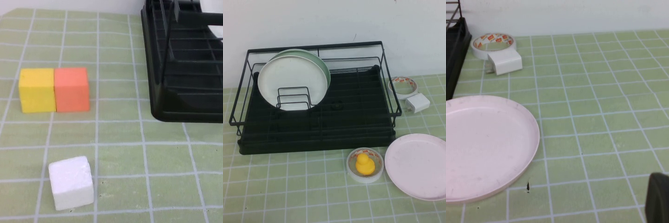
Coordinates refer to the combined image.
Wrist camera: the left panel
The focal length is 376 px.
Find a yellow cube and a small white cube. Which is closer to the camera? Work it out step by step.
Yellow cube: pixel (36, 90), depth ~ 40.5 cm
Small white cube: pixel (72, 182), depth ~ 31.5 cm
Comparison: 31.5 < 40.5
Closer to the camera: small white cube
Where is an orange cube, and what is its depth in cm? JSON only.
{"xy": [72, 88], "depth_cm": 41.1}
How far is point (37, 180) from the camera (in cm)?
35.1
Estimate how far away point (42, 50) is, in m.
0.531
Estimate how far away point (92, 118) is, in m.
0.425
